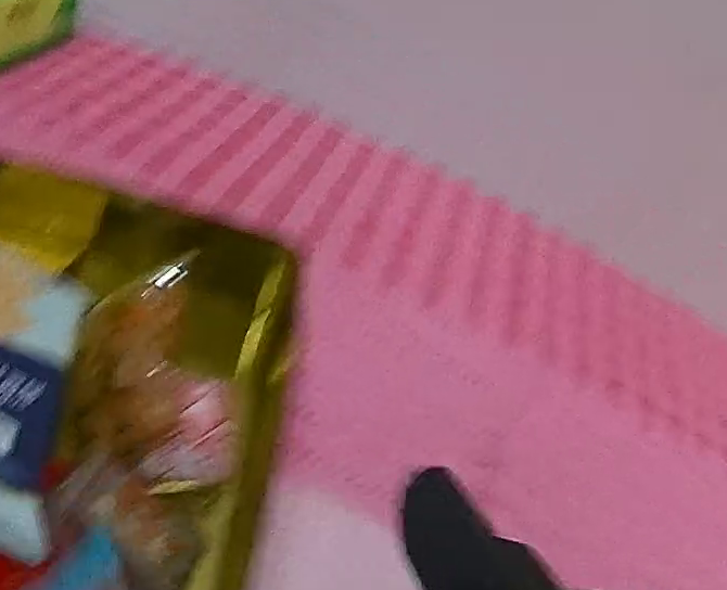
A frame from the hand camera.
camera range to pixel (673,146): 17 inches
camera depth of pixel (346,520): 10 inches
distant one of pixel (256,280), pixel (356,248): pixel (356,248)
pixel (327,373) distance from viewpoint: 12 inches
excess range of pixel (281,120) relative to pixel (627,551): 7 inches
